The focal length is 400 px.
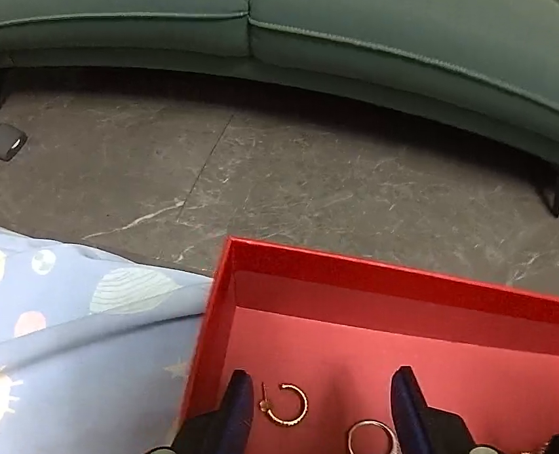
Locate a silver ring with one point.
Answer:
(374, 444)

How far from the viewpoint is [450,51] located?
507 mm

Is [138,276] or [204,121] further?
[204,121]

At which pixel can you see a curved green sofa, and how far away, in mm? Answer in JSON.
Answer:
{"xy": [295, 5], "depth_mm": 531}

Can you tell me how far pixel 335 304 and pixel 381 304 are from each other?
0.018 m

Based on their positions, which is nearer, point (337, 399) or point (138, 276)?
point (337, 399)

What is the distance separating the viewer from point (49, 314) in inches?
6.25

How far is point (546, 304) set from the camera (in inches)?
5.27

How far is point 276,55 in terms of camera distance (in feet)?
1.964

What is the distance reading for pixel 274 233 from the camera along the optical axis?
68.6 centimetres

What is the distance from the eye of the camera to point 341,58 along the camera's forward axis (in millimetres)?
563

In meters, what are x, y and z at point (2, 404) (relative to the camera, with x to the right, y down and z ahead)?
(-0.124, 0.071, 0.135)

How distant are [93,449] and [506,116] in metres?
0.654

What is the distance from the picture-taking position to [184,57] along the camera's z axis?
656mm

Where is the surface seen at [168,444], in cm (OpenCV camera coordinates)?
(-4.5, 8.1, 13.5)

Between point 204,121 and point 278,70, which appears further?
point 204,121

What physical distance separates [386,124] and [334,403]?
0.833 m

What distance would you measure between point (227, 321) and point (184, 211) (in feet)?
1.893

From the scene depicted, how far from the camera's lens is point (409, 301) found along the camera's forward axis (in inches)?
5.77

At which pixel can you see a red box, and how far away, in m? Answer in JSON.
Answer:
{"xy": [453, 293], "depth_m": 0.139}

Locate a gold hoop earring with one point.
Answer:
[287, 405]
